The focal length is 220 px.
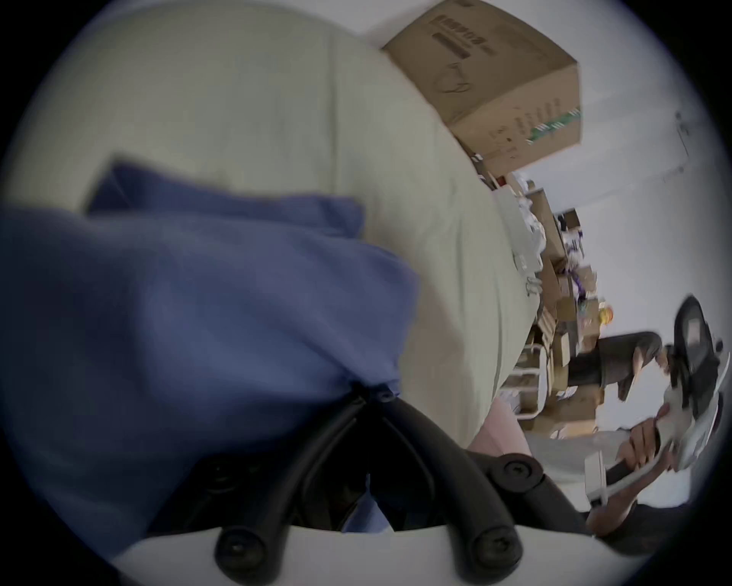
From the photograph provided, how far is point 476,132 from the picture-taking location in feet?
1.569

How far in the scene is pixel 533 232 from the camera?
0.517 metres

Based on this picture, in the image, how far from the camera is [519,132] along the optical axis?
458 millimetres

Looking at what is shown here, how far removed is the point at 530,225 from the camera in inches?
20.42

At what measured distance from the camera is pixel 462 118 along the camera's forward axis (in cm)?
42.5

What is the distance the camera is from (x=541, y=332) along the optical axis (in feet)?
3.308

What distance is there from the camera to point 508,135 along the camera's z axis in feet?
1.572

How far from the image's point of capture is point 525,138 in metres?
0.483

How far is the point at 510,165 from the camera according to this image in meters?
0.673
